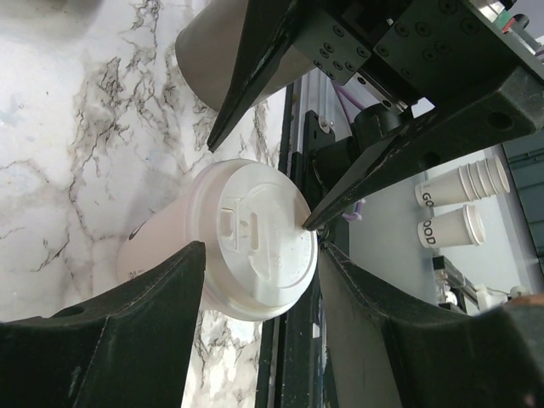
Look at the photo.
(1) Determine if the paper cup seen at [460, 227] sits right or left of the lid seen at [269, 254] in the picture.
Solution: right
(2) Robot gripper fingers open to 1 inch: is the paper cup seen at [460, 227] too wide to fit between them? Answer yes or no.
Solution: yes
(3) In terms of distance from the camera, is the lid seen at [269, 254] closer or farther than the paper cup seen at [460, 227]?
Solution: closer
